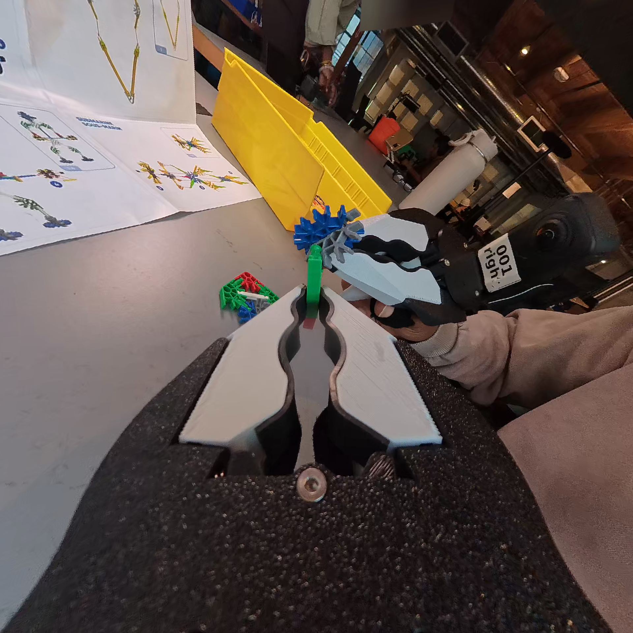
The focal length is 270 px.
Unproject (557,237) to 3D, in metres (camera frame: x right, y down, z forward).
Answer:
(0.154, -0.050, 0.170)

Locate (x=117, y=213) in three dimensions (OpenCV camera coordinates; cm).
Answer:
(-17.0, -8.8, 22.7)

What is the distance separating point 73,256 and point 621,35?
177.13 inches

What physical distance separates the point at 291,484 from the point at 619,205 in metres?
7.642

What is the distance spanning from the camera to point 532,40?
4.011 metres

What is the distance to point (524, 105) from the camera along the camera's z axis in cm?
494.0

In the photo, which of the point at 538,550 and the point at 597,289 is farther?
the point at 597,289

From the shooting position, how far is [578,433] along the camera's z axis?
0.780ft

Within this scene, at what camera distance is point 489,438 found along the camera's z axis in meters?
0.065

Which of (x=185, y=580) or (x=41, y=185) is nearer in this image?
(x=185, y=580)

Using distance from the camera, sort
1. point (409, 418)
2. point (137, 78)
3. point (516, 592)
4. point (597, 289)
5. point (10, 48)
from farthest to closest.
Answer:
point (597, 289), point (137, 78), point (10, 48), point (409, 418), point (516, 592)

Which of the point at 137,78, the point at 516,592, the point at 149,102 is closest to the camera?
the point at 516,592

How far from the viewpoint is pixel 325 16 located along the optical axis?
921 mm

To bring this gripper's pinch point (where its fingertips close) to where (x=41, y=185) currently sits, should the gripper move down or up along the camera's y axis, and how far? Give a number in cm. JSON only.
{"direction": "up", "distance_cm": 8.4}

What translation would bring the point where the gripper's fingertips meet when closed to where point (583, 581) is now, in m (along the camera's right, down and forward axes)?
(0.178, 0.191, 0.024)

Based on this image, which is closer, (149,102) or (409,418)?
(409,418)

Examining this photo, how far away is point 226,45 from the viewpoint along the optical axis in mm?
651

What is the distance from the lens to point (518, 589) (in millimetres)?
40

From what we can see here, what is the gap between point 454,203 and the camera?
496.5 cm

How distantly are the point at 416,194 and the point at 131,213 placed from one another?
681 mm

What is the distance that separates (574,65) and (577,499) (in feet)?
20.531

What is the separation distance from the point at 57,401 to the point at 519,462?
0.361m

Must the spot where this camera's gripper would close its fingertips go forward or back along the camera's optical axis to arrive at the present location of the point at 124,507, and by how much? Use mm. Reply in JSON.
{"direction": "back", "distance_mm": 101}

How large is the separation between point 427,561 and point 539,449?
0.297 metres

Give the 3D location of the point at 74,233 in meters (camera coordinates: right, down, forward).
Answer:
(-0.175, -0.060, 0.192)

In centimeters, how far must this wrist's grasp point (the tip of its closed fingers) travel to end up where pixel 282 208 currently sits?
28.1

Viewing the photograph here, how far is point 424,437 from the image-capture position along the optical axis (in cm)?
6.5
